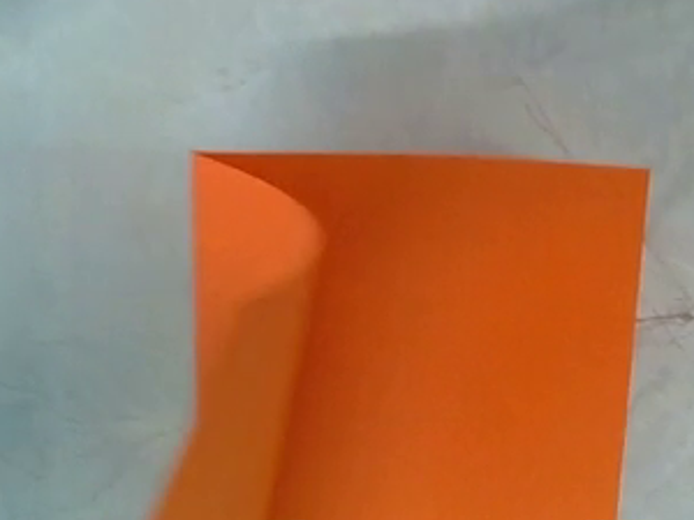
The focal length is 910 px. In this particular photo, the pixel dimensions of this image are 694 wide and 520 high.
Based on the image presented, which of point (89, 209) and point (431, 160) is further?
point (89, 209)

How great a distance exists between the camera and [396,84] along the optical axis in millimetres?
202

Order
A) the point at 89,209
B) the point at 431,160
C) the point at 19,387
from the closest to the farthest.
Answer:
the point at 431,160, the point at 89,209, the point at 19,387

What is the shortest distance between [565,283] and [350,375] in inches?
2.14

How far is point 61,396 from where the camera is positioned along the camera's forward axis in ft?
0.927

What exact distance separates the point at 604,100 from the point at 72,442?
0.189 m

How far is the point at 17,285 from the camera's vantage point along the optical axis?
11.55 inches

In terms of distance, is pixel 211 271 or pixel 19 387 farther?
pixel 19 387

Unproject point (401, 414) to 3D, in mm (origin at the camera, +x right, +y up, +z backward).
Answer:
(12, -33, -196)

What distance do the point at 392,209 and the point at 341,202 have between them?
1.5 centimetres

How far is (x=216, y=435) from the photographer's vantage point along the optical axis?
239 mm

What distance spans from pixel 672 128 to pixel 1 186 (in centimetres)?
21.4

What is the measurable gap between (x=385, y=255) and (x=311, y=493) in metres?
0.060

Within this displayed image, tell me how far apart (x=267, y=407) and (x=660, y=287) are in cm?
10.0

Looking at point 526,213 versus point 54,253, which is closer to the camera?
point 526,213

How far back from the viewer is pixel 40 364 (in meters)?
0.287

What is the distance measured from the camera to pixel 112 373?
0.267 m

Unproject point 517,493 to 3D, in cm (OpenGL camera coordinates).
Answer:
(3.4, -4.7, -18.2)

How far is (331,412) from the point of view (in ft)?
0.681

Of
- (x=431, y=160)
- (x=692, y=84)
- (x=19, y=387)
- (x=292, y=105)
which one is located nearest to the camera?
(x=692, y=84)

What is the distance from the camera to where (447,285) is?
0.187m

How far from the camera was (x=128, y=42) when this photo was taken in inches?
10.10

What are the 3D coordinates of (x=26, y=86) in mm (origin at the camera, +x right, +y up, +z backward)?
(-97, 53, -286)
